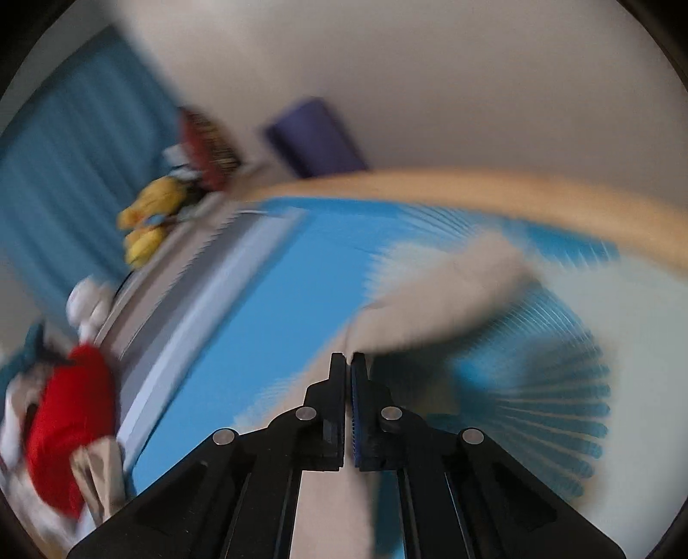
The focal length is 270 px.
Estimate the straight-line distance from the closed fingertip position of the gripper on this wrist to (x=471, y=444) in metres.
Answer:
0.077

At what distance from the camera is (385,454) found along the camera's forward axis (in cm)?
6.8

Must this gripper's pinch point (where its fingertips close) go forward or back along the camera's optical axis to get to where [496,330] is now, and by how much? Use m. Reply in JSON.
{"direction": "forward", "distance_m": 0.060}

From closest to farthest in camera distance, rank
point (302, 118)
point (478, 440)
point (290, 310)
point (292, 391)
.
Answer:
point (478, 440), point (292, 391), point (290, 310), point (302, 118)

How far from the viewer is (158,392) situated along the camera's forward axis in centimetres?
40.7

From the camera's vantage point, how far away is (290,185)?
64.1 centimetres

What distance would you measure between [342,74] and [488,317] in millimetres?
781

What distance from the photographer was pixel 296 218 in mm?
526

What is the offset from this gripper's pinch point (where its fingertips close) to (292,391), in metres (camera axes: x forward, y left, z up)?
(0.138, 0.057, -0.071)

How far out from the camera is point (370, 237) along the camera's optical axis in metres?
0.367

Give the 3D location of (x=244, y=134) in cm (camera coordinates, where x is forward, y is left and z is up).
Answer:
(82.1, 37.3, 58.5)

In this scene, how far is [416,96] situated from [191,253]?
917mm

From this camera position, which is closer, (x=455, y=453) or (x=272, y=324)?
(x=455, y=453)

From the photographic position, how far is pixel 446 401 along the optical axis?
17.9 cm

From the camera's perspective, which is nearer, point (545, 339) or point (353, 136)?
point (545, 339)

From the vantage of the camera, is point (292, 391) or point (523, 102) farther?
point (523, 102)

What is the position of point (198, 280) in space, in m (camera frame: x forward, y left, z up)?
(0.717, 0.440, 0.033)

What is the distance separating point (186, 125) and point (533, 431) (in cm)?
114.2

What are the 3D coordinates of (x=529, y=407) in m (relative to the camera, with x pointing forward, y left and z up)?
(0.142, -0.131, -0.083)

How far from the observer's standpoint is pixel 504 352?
0.581 feet

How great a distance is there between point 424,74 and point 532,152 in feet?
1.066

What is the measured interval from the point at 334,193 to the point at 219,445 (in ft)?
1.439

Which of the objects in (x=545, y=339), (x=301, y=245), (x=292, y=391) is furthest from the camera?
(x=301, y=245)

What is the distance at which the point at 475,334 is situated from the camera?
0.640 ft

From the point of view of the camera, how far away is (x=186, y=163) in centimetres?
89.1

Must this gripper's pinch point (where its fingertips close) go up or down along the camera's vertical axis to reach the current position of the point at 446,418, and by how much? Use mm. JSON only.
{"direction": "down", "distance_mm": 58}

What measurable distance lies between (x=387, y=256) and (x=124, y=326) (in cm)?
103.3
